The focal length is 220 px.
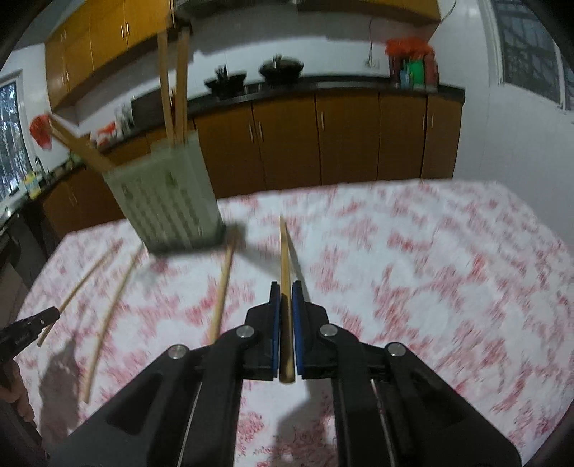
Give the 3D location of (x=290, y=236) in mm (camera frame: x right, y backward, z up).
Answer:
(7, -290, -3)

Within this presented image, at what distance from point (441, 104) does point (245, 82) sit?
59.83 inches

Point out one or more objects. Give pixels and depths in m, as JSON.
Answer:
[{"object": "holder", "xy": [169, 205], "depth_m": 0.243}]

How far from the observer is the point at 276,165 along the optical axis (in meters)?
1.381

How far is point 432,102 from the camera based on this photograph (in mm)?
1060

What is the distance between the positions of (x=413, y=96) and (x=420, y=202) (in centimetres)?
128.4

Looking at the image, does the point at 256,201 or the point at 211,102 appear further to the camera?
the point at 211,102

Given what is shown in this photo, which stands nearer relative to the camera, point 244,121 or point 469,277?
point 469,277

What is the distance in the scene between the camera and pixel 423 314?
171mm

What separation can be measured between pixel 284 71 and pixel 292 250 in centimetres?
139.6

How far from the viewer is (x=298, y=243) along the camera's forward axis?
0.916 feet

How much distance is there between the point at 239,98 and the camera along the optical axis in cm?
110.6

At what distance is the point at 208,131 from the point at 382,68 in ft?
5.048

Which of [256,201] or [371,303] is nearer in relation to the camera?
[371,303]

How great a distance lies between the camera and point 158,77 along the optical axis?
1332 mm

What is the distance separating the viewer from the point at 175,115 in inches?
6.85

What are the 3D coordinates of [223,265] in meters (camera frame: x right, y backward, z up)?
(-0.077, -0.263, -0.038)

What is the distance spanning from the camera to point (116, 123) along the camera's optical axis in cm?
149.4
